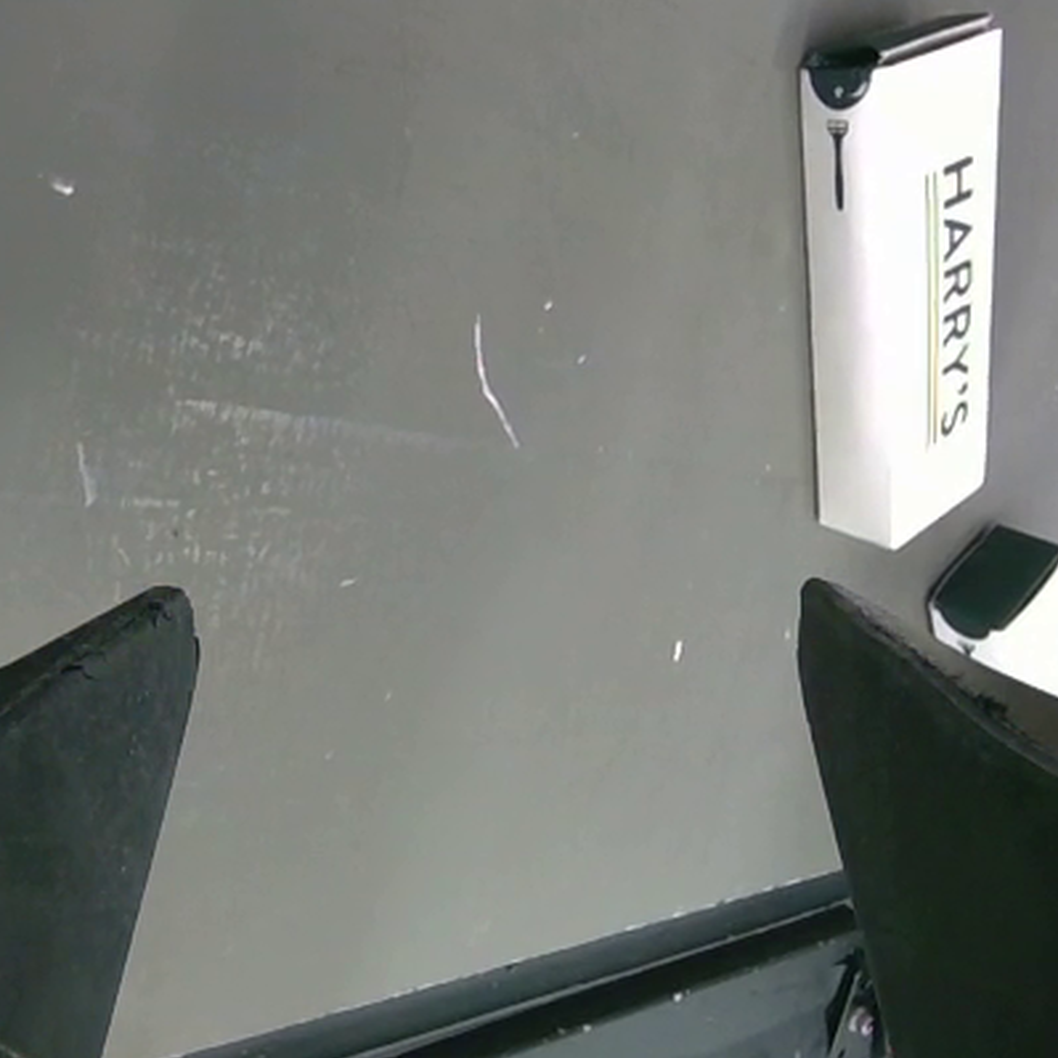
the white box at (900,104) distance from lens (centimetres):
30.0
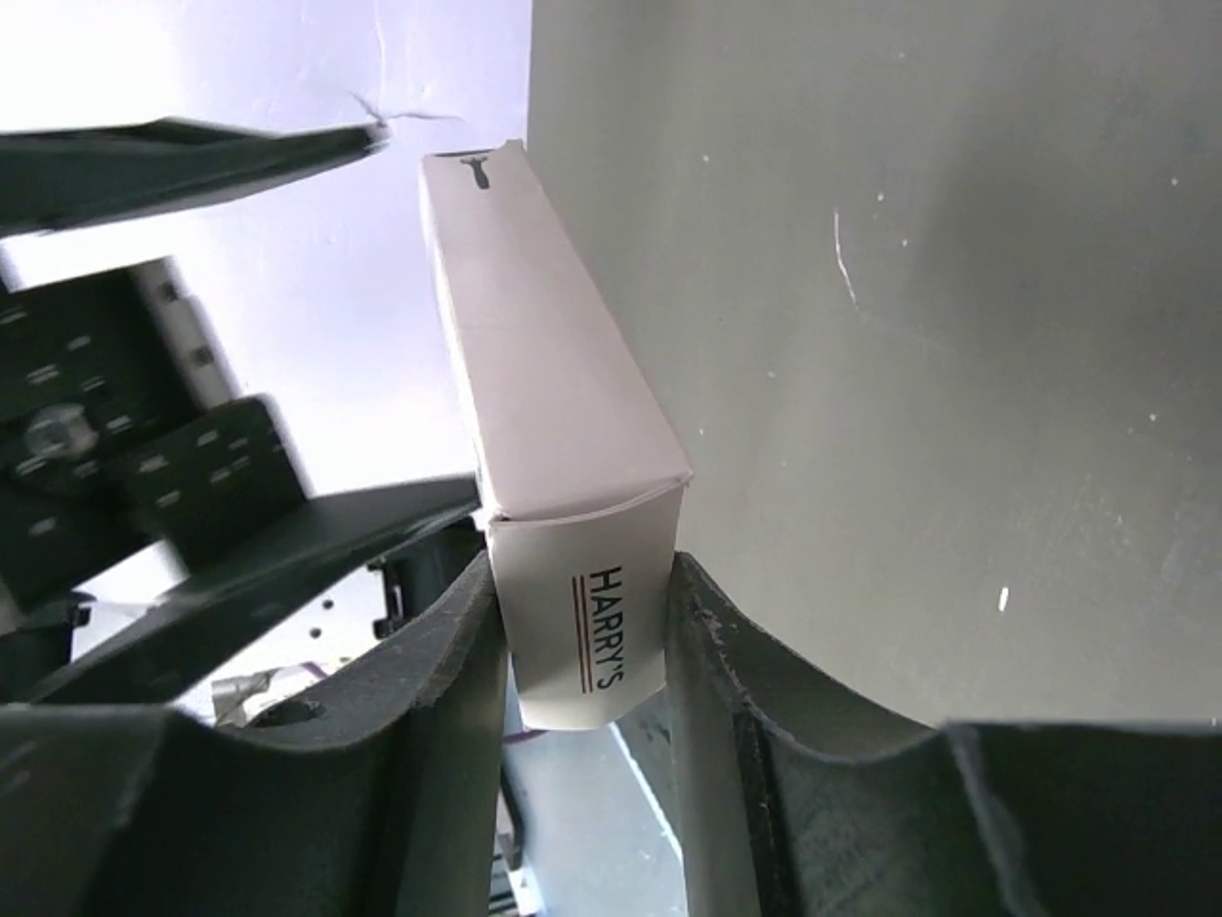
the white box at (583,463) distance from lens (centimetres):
11.7
